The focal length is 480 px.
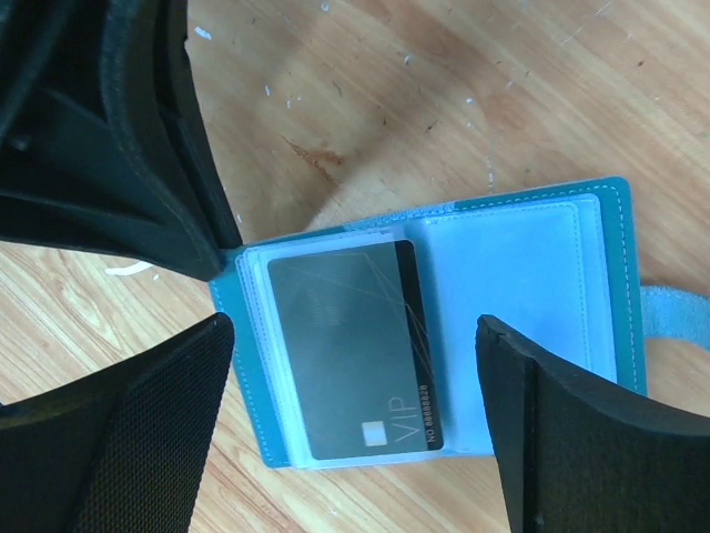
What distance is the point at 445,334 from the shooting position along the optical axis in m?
0.18

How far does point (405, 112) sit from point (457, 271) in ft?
0.22

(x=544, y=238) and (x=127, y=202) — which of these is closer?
(x=127, y=202)

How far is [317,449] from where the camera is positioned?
0.19 m

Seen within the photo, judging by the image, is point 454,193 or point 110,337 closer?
point 454,193

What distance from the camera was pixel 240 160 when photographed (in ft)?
0.68

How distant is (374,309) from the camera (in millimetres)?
175

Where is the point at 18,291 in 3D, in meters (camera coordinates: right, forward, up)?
(-0.167, 0.241, -0.012)

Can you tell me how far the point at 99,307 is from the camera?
231mm

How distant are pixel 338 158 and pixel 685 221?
13.3 cm

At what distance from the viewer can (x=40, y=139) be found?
0.409ft

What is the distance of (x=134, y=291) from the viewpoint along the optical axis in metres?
0.23

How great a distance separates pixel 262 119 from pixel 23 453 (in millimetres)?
164

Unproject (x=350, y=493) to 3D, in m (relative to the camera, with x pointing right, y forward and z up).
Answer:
(-0.002, 0.212, -0.101)

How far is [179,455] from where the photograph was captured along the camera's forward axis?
10.9 cm

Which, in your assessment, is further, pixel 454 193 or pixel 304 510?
pixel 304 510

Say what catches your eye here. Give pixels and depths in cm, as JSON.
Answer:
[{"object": "holder", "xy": [511, 268], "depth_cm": 17.0}, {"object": "grey card", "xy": [351, 355], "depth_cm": 18.0}]

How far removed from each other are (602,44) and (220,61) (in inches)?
5.96
